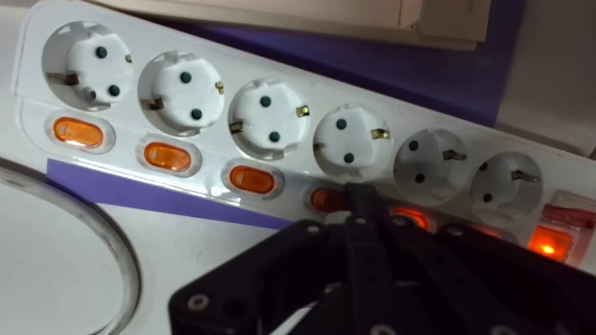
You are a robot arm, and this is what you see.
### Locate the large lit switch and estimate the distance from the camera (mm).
(x=549, y=241), 188 millimeters

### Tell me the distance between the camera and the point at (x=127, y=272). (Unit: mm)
206

